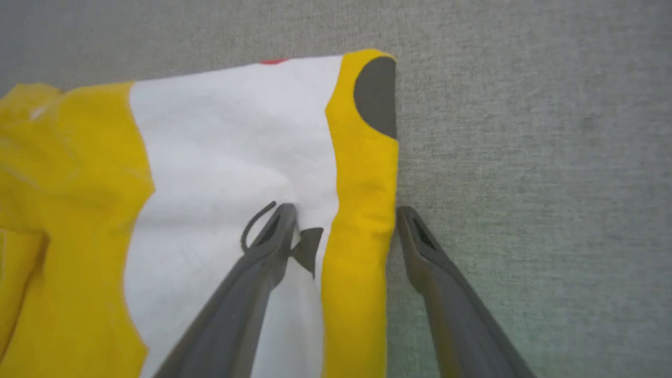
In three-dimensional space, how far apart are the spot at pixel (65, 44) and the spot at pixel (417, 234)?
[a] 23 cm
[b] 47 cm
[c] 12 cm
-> a
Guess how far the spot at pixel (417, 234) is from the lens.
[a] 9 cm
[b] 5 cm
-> a
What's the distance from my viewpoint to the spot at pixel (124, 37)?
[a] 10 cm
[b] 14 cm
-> b
